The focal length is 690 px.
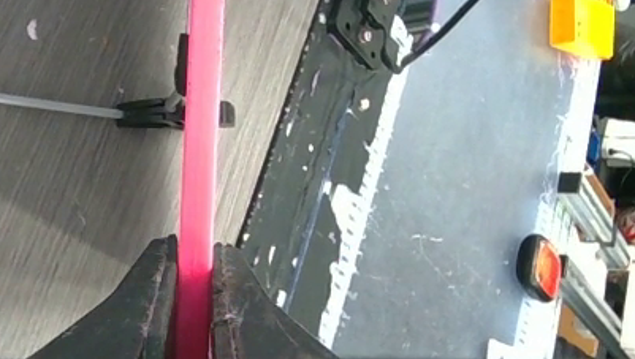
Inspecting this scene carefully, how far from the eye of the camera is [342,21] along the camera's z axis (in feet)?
1.772

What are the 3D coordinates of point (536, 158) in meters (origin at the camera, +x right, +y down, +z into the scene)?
(0.258, -0.025, 0.882)

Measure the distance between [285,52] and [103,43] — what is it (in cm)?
16.3

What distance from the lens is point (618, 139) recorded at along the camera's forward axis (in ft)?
8.172

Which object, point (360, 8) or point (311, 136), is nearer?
point (311, 136)

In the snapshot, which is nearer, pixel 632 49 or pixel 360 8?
pixel 360 8

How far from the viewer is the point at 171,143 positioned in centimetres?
41.0

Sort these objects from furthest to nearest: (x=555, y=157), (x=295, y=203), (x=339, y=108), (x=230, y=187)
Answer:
(x=555, y=157), (x=339, y=108), (x=295, y=203), (x=230, y=187)

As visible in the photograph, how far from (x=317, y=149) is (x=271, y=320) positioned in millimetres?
432

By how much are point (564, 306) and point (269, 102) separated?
2.178 feet

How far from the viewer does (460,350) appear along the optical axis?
71.3 cm

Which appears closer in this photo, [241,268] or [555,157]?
[241,268]

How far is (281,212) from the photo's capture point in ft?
1.618

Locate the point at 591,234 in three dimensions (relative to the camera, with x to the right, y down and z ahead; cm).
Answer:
(36.5, 7.5, 100.6)

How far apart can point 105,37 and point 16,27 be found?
0.180 ft

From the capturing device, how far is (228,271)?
121mm

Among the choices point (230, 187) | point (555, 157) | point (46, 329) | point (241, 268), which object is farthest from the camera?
point (555, 157)

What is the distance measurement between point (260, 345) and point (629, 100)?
10.387 ft

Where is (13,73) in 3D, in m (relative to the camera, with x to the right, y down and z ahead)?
(-0.153, -0.054, 0.324)

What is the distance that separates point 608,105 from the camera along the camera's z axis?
3.048 m

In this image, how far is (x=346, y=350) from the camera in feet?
1.822

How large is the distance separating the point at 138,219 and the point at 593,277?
802 millimetres

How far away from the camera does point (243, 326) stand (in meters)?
0.094
